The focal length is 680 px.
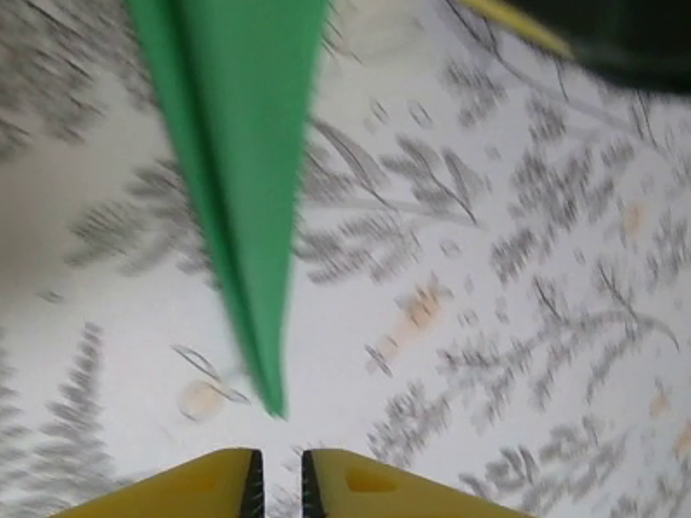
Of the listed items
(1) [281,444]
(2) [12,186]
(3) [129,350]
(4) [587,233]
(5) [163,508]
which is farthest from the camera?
(4) [587,233]

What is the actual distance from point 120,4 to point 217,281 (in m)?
0.06

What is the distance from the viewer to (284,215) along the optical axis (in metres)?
0.14

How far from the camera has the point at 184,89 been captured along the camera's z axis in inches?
4.66

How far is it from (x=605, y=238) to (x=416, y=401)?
0.289ft

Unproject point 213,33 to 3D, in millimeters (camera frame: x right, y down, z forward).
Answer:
(-24, -40, 117)

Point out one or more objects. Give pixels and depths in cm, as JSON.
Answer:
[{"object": "paper", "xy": [231, 73], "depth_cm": 12.2}]

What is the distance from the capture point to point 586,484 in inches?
10.22

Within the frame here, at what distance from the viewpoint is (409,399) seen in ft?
0.60

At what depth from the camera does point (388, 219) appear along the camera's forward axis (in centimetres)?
16.2

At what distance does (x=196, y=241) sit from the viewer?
130 millimetres

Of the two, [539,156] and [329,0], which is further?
[539,156]

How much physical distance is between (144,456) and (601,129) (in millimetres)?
160

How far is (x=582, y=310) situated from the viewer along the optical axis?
0.23 metres

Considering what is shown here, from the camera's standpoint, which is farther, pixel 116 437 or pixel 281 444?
pixel 281 444

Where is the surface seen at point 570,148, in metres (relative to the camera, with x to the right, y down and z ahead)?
(0.064, -0.032, 0.201)

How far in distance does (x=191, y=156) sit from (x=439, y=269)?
0.08 meters

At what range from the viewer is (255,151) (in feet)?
0.43
